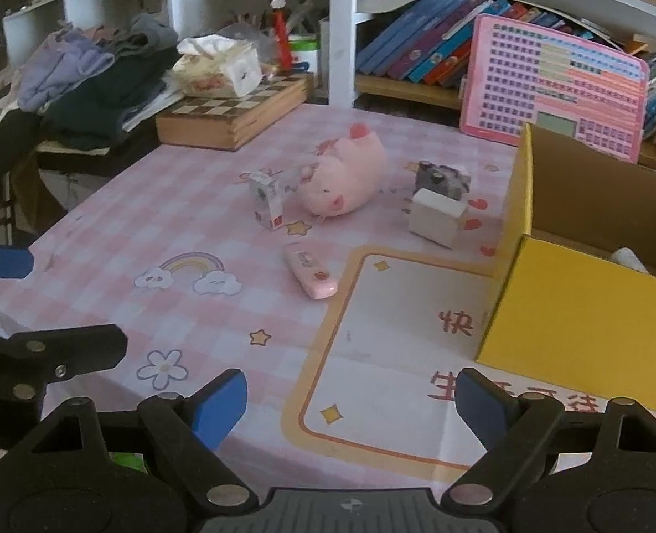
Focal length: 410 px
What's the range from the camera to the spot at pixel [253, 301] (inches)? 13.5
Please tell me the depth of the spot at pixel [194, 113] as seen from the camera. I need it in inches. 22.3
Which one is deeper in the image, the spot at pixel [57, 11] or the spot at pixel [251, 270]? spot at pixel [57, 11]
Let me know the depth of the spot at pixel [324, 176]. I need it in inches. 15.6
